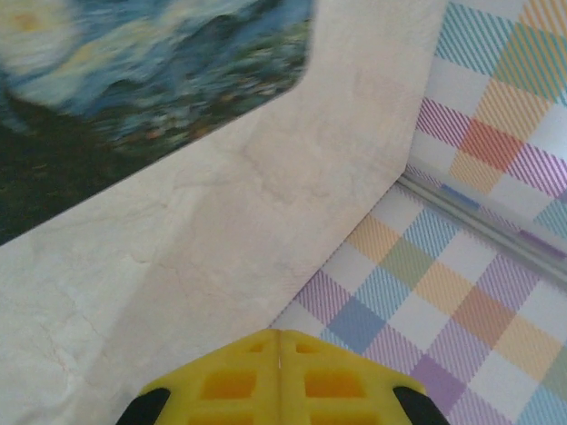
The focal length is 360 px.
Between the spot at (519, 123) and the spot at (124, 37), the greater distance from the camera belongs to the spot at (519, 123).
Of the pair the spot at (494, 143) and the spot at (493, 56), the one farther out is the spot at (494, 143).
Between the spot at (193, 153) and the spot at (102, 76), the object deeper in the scene is the spot at (193, 153).
Between the spot at (494, 143) and the spot at (519, 123), the distance is 66mm.
From the lens, the spot at (521, 229) is about 720mm away.
